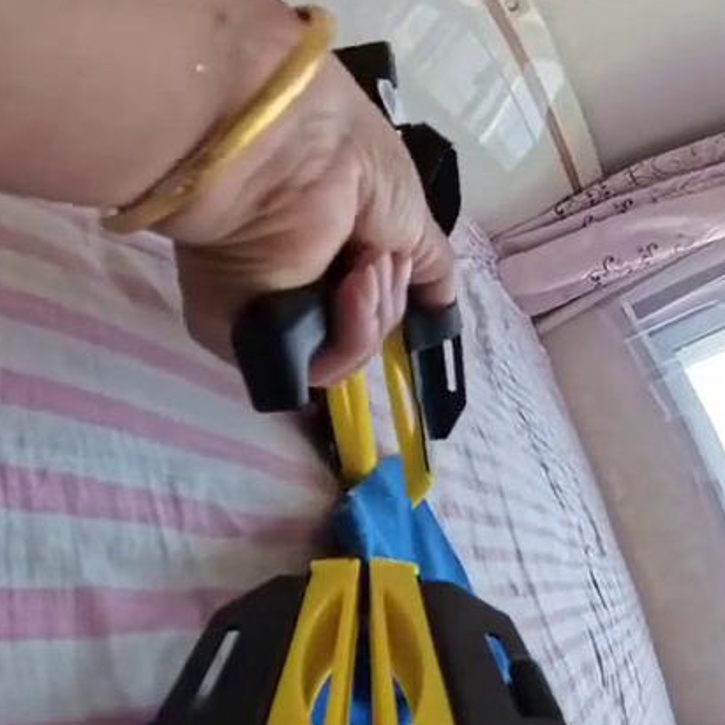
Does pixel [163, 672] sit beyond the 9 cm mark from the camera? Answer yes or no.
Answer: Yes
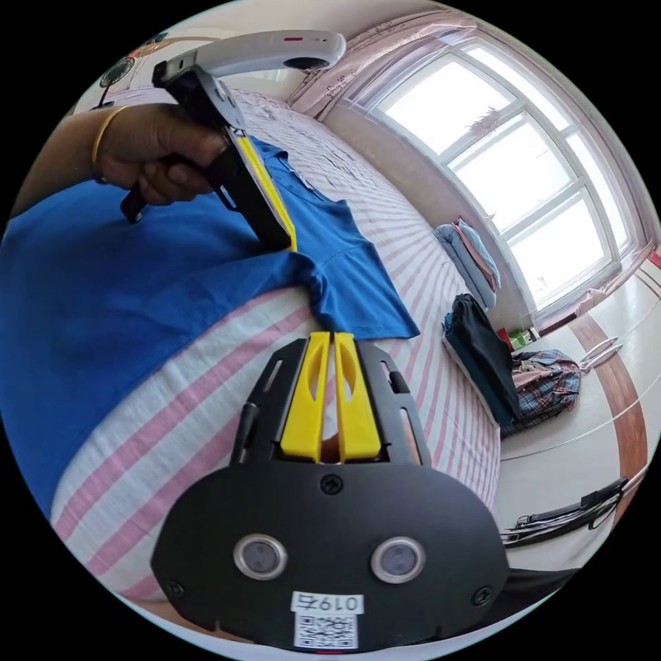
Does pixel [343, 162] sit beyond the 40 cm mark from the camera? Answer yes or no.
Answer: Yes
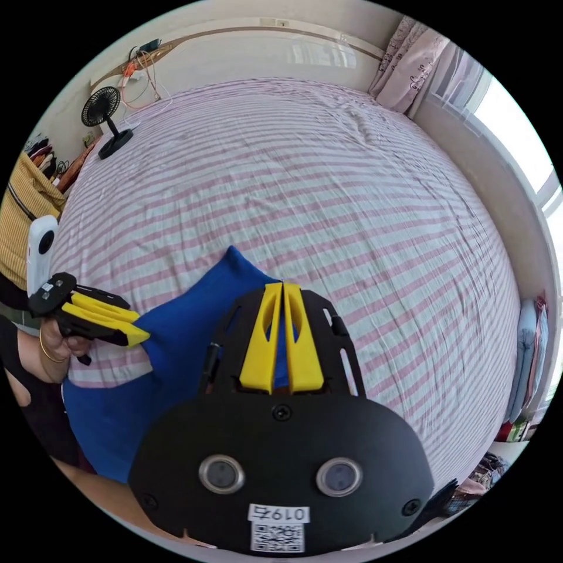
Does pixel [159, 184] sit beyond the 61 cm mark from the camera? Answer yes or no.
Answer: No
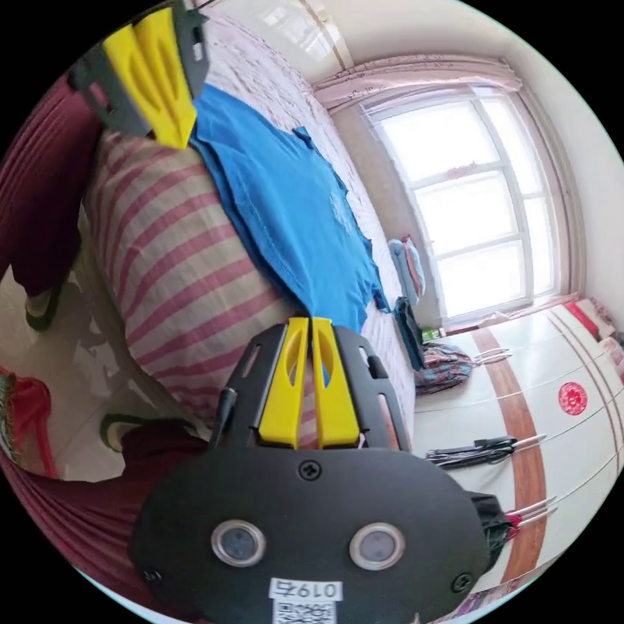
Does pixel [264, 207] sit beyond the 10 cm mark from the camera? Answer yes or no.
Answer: Yes
